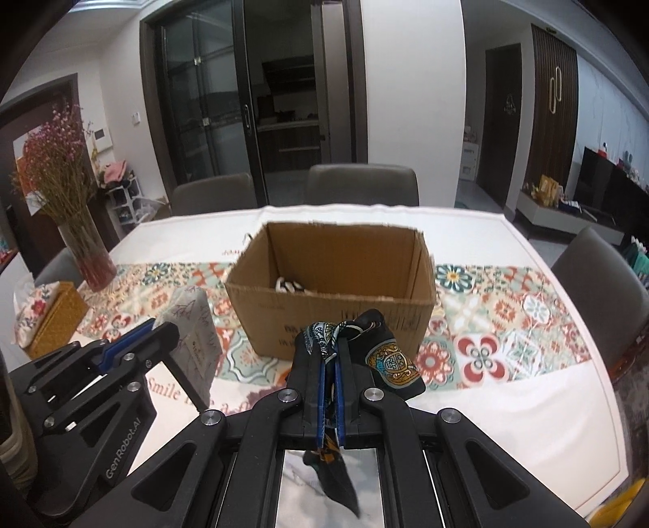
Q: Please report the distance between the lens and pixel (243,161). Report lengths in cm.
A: Estimated at 159.8 centimeters.
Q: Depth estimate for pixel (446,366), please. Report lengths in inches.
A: It's 13.0 inches away.
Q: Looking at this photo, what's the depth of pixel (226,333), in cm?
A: Depth: 40.6 centimeters.
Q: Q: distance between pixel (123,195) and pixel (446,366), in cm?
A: Around 230.0 centimeters.
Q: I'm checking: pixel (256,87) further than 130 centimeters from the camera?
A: yep
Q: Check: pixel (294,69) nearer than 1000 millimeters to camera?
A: nope
